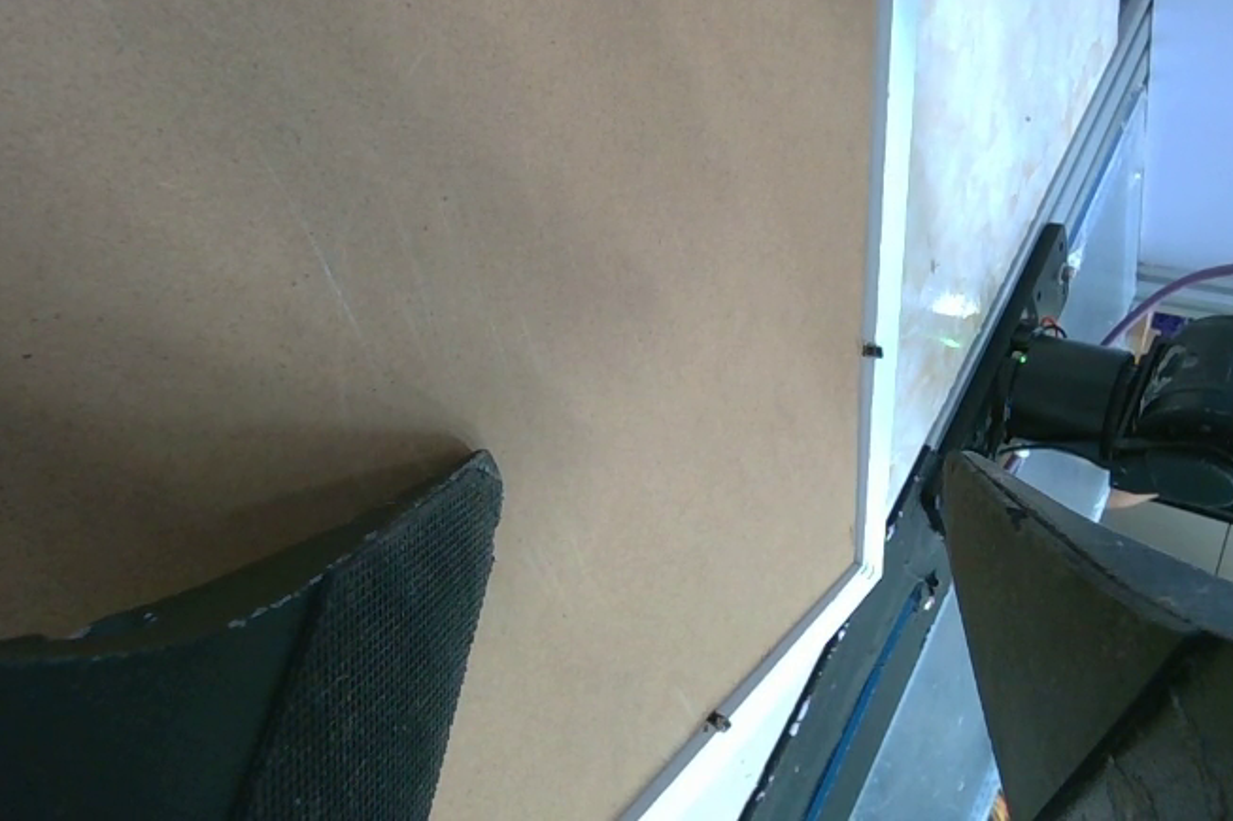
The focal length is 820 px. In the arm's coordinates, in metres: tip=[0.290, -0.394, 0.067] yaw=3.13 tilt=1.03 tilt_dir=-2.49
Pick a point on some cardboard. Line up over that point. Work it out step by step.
Cardboard: at (374, 201)
Spot straight below the gripper: (581, 428)
Gap right in the image ≈ -0.041 m
Gap up in the image ≈ 0.051 m
Image right, in the arm's axes = (cos(yaw), sin(yaw)) = (cos(3.13), sin(3.13)) = (-1.000, 0.012)
Image up, in the arm's axes = (-sin(yaw), cos(yaw)) = (-0.012, -1.000)
Move = gap right × image right + gap up × image up = -0.041 × (-1.000, 0.012) + 0.051 × (-0.012, -1.000) = (0.040, -0.051) m
Target = tip + move = (0.290, -0.394) + (0.040, -0.051) = (0.330, -0.445) m
Length of the move = √(0.040² + (-0.051)²) = 0.065 m
Lined up before the move (within 0.02 m)? 0.065 ≥ 0.02, so no
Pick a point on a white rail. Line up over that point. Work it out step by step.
White rail: at (882, 201)
Spot straight below the gripper: (581, 428)
Gap right in the image ≈ 0.122 m
Gap up in the image ≈ 0.036 m
Image right, in the arm's axes = (cos(yaw), sin(yaw)) = (cos(3.13), sin(3.13)) = (-1.000, 0.012)
Image up, in the arm's axes = (-sin(yaw), cos(yaw)) = (-0.012, -1.000)
Move = gap right × image right + gap up × image up = 0.122 × (-1.000, 0.012) + 0.036 × (-0.012, -1.000) = (-0.122, -0.035) m
Target = tip + move = (0.290, -0.394) + (-0.122, -0.035) = (0.168, -0.429) m
Length of the move = √((-0.122)² + (-0.035)²) = 0.127 m
Lined up before the move (within 0.02 m)? 0.127 ≥ 0.02, so no
